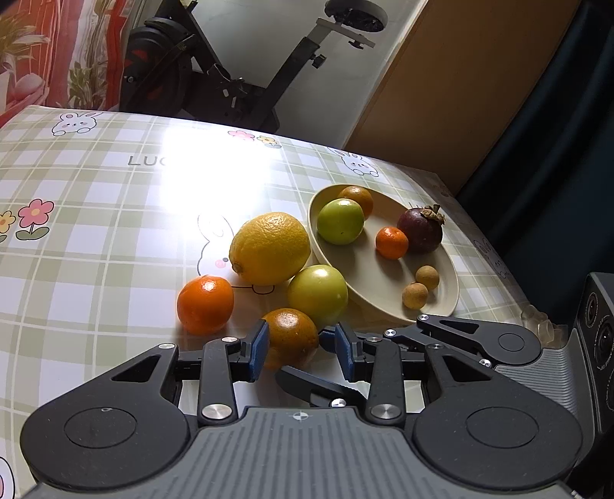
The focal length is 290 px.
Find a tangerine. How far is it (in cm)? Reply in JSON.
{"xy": [205, 302], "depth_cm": 17.0}
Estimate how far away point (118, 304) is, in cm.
17.2
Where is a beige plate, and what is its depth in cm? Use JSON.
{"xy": [376, 281], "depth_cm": 28.3}
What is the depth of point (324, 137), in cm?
129.3
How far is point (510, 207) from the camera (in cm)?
52.7
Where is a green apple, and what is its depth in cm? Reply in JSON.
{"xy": [340, 219], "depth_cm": 27.0}
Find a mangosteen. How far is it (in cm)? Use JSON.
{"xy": [421, 224], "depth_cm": 30.6}
